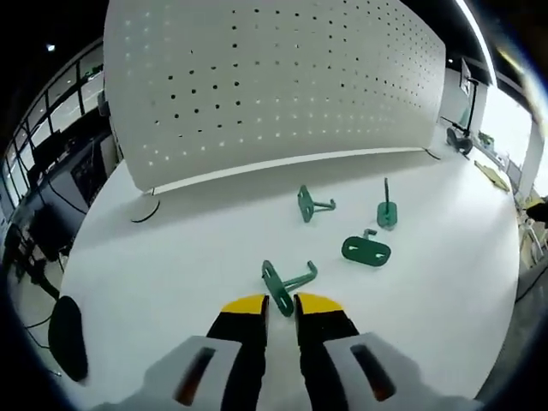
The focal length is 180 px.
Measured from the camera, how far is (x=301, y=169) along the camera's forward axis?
0.858 ft

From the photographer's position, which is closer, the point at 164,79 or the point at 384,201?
the point at 164,79

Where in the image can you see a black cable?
(146, 214)

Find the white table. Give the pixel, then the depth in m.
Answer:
(170,273), 0.136 m

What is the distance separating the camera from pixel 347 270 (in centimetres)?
14.2

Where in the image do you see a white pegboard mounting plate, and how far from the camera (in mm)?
[274,86], 191 mm

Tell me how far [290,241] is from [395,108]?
34.0 cm

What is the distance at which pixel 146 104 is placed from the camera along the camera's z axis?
14.4cm

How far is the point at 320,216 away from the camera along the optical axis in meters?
0.190

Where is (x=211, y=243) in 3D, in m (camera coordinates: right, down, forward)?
(-0.064, 0.032, 0.164)

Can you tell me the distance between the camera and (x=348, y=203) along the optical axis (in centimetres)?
20.6

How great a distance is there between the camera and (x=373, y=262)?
139mm

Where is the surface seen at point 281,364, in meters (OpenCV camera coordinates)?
(0.002, 0.102, 0.087)

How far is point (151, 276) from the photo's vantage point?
0.131 meters

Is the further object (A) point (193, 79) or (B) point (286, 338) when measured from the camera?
(A) point (193, 79)

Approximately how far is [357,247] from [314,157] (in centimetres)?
18.8

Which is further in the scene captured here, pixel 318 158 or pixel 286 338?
pixel 318 158

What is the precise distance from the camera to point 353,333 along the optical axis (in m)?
0.060

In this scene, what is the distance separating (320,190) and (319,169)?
53 millimetres

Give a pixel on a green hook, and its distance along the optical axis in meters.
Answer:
(281, 287), 0.118 meters

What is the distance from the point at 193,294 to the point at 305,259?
0.099 m
